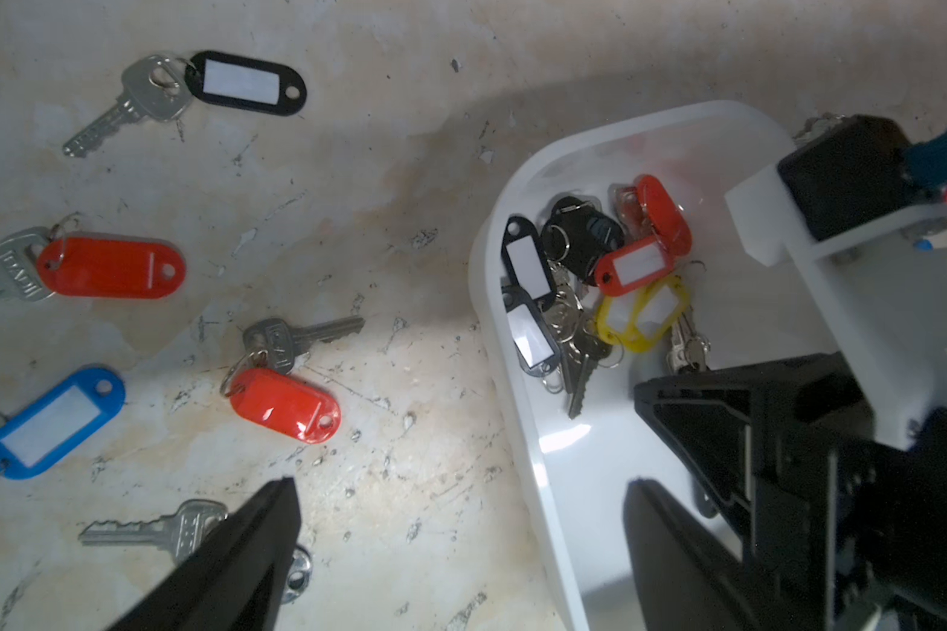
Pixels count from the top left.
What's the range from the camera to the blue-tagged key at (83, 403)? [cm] Approximately 16.2 centimeters.
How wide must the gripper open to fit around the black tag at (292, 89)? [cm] Approximately 2.2 centimeters.
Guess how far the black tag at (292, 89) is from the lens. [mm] Approximately 187 millimeters.
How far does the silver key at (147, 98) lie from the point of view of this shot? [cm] Approximately 17.2 centimeters.
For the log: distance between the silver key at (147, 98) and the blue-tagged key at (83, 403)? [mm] Approximately 120 millimeters.
